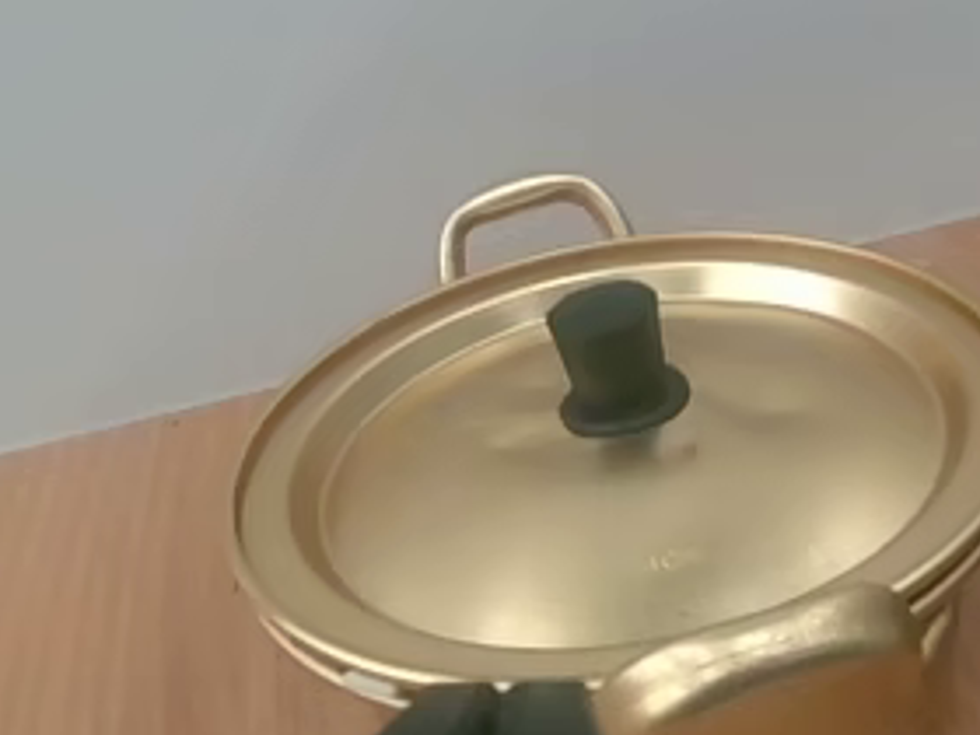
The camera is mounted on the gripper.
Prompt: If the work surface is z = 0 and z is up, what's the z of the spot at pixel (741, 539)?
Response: 7.3 centimeters

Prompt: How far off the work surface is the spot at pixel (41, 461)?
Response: 0.0 centimeters

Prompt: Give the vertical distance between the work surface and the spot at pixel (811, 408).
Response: 7.4 centimeters

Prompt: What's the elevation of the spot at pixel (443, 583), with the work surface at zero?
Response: 7.1 centimeters

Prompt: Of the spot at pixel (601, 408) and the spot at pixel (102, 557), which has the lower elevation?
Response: The spot at pixel (102, 557)

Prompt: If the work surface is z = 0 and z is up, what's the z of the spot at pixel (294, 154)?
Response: 8.1 centimeters

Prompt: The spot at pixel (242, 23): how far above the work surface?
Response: 12.6 centimeters

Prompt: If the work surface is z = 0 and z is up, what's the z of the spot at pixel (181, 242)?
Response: 6.1 centimeters

